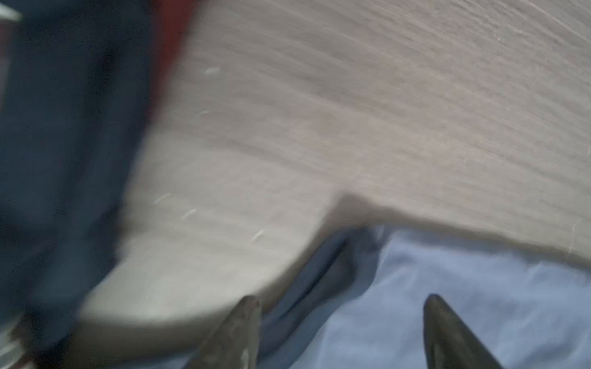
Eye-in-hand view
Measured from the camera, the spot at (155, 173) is 15 centimeters away.
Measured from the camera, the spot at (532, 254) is 17 centimeters away.
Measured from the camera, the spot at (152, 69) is 13 centimeters away.
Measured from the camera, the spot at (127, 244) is 16 centimeters away.
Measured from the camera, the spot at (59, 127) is 11 centimeters away.
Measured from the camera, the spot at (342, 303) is 17 centimeters away.
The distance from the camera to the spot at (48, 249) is 12 centimeters.
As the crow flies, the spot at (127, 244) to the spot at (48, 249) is 4 centimeters.
